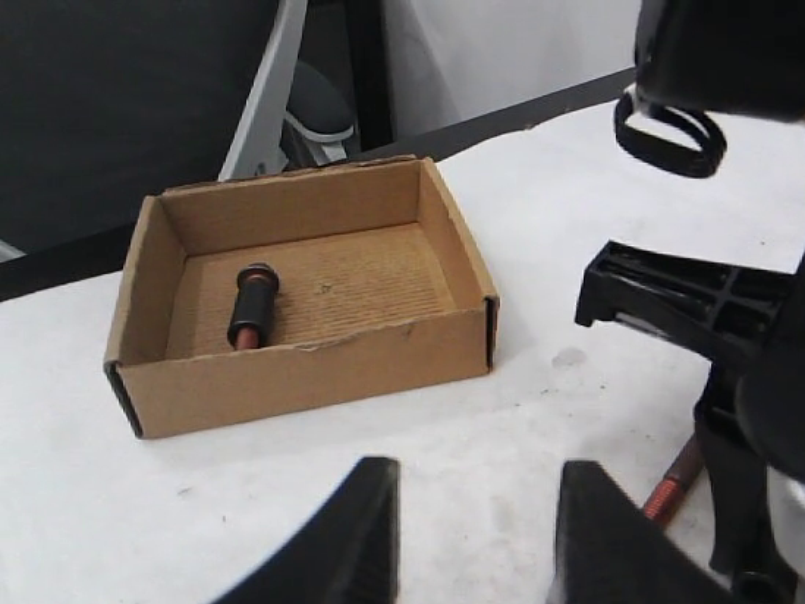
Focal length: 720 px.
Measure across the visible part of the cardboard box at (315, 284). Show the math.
Real size ≈ 15.4 cm
Edge pixels: (111, 324), (477, 253)
Apparent size = √((477 − 111)² + (324 − 253)²) = 373 px
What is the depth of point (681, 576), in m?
0.082
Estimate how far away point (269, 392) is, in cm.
29.4
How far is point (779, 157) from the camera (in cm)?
49.4
